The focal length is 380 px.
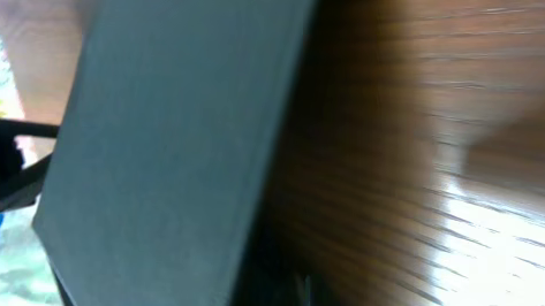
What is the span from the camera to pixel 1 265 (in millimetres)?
1069

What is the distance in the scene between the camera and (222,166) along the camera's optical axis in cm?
11.0

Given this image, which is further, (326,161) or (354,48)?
(326,161)

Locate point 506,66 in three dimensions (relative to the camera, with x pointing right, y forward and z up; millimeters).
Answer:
(55, 84, 21)

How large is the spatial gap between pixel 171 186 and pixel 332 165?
5.8 centimetres

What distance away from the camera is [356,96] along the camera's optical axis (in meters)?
0.122

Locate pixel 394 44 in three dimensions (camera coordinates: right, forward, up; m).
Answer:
(0.035, 0.106, 0.031)

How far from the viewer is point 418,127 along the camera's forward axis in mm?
106

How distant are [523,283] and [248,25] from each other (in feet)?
0.350

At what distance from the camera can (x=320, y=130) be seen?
0.455 feet

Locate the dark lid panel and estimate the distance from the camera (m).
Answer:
(175, 158), 0.130 m

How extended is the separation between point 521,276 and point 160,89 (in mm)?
136

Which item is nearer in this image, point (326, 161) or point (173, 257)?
point (173, 257)

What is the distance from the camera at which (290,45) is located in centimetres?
10.0

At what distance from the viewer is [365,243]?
0.135m

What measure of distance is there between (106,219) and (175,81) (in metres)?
0.068

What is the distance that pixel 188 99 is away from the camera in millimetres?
133

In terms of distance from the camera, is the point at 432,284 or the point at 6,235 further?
the point at 6,235
